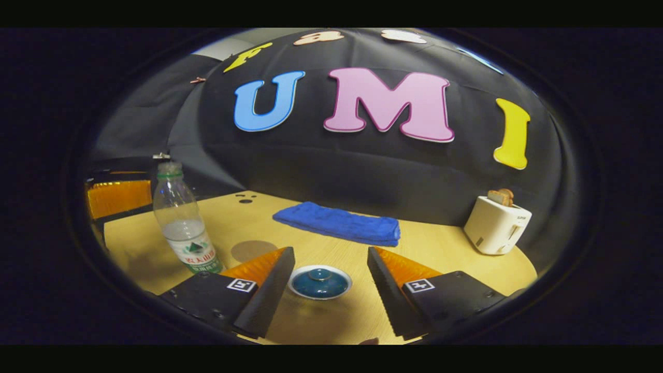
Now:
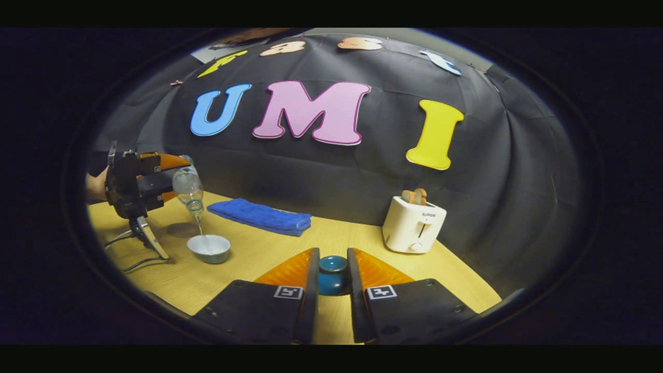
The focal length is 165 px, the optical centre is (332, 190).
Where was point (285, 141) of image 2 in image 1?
[367, 136]
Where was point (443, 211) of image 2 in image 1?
[529, 213]
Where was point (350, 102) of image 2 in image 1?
[434, 95]
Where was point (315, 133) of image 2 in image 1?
[404, 127]
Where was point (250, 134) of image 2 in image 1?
[320, 128]
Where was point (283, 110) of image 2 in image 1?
[358, 99]
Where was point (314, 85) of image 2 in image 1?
[386, 74]
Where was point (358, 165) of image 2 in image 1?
[448, 164]
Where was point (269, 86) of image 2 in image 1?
[331, 72]
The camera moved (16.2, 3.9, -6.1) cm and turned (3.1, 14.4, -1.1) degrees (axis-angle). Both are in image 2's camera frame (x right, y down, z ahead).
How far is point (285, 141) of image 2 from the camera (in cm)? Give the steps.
Match in image 1: (367, 136)
Lens distortion: too large to triangulate
Depth by eye ≈ 56.9 cm
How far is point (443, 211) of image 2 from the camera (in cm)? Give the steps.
Match in image 1: (529, 213)
Lens distortion: too large to triangulate
Depth by eye ≈ 32.3 cm
